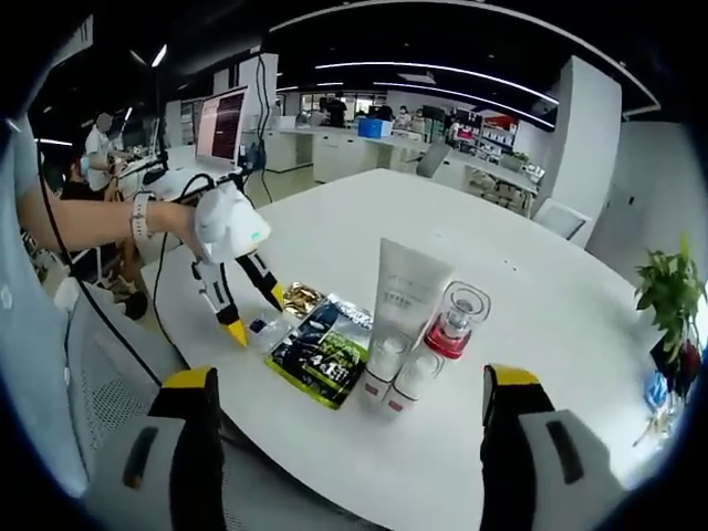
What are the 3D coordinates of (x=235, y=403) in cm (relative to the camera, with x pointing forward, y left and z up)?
(21.9, 14.0, -16.6)

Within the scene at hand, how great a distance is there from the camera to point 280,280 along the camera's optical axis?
40.7 cm

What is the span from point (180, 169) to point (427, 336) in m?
0.864

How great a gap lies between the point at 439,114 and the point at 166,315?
5.744 m

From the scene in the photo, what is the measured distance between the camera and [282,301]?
1.105 ft

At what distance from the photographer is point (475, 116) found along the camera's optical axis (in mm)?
3580

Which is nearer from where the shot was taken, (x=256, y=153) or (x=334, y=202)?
(x=334, y=202)

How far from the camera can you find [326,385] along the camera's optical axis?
25.4cm

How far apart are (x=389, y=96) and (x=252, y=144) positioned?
372.4cm

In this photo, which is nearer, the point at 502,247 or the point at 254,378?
the point at 254,378

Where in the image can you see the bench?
(553, 332)

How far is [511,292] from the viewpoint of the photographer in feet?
1.376

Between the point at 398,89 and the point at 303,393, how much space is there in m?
6.483

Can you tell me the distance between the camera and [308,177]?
344.5 centimetres

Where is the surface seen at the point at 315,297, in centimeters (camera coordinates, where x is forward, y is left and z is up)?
(38.0, 5.9, -5.3)

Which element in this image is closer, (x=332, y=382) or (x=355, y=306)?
(x=332, y=382)

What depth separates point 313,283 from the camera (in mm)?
407

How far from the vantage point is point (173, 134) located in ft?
11.180
